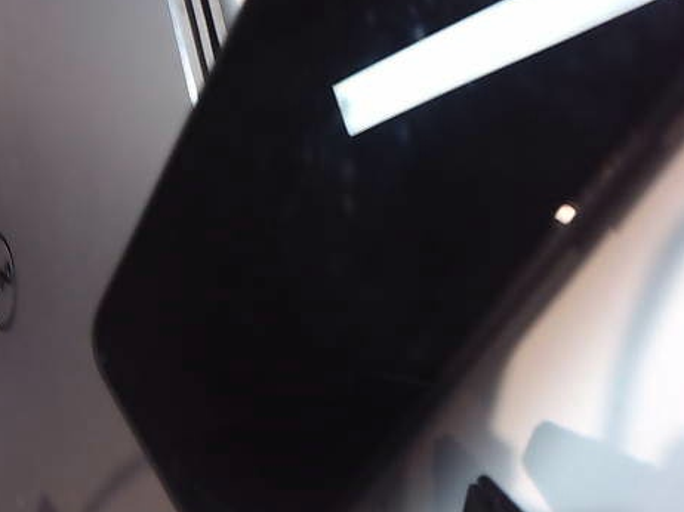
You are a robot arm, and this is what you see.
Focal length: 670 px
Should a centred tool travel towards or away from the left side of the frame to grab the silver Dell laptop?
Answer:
towards
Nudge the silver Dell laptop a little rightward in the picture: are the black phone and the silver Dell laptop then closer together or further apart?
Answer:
closer together
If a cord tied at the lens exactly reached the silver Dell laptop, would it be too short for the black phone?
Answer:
no
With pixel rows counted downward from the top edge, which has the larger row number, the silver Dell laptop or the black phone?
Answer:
the black phone
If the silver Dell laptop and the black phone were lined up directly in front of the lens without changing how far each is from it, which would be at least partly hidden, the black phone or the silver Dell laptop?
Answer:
the silver Dell laptop
